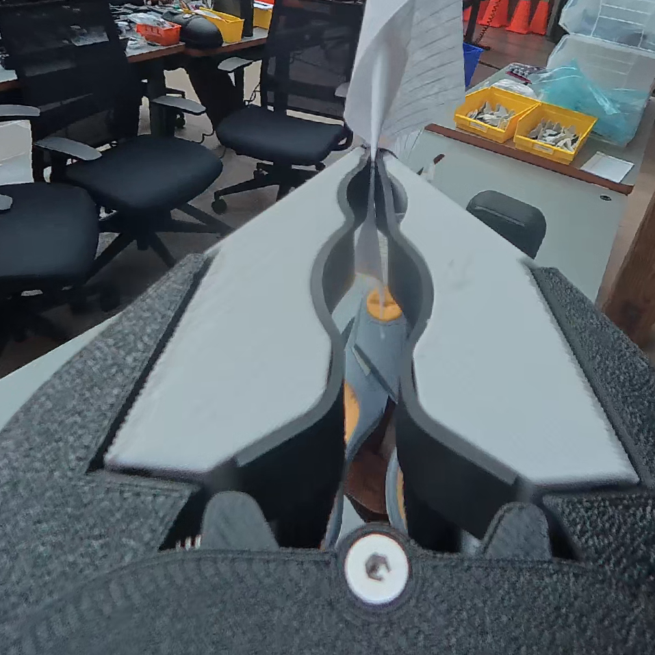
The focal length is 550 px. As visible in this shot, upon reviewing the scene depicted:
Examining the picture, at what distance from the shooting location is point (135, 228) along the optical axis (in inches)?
86.65

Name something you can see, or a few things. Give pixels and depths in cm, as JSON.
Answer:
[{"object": "scissors", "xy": [376, 338], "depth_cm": 24.9}]

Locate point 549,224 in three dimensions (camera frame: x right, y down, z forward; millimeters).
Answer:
(620, -288, 1461)

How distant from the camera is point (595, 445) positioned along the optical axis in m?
0.069

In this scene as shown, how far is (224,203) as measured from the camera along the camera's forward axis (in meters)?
2.672

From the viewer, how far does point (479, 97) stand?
6.237 ft

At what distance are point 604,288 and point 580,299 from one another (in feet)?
8.861

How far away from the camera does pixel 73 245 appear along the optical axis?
1612 mm

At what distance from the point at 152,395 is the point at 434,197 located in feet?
0.213

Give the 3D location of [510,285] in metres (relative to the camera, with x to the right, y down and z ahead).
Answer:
(0.030, -0.007, 0.089)

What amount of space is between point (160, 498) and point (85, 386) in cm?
2.1

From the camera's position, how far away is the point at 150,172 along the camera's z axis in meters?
1.974

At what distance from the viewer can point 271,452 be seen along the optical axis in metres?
0.072

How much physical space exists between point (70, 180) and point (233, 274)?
6.688 feet

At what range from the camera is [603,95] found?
5.409 feet
